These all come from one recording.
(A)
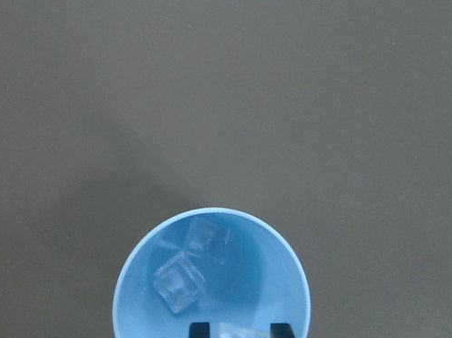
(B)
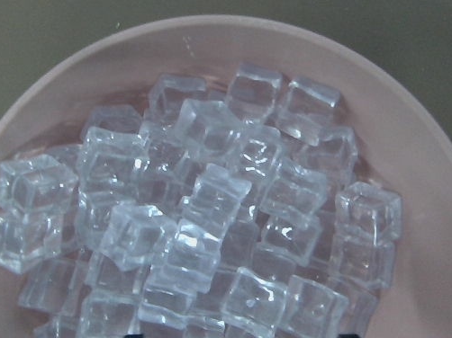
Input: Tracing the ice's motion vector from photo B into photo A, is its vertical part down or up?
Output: Down
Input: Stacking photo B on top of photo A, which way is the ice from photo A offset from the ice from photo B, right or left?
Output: Left
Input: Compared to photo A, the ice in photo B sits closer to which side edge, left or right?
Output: Right
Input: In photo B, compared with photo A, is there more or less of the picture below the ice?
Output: More
